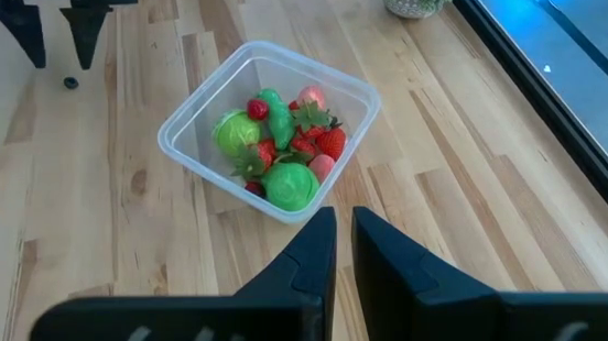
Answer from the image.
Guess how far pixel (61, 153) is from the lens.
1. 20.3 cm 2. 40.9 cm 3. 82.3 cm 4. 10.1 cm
2.
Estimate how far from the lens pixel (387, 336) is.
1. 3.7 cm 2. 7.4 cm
2.
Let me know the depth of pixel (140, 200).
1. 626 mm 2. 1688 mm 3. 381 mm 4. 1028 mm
3.
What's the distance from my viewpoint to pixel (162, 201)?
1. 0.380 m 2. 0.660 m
1.
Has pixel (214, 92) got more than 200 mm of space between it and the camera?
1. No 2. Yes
2.
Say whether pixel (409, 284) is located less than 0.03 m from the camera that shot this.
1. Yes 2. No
2.
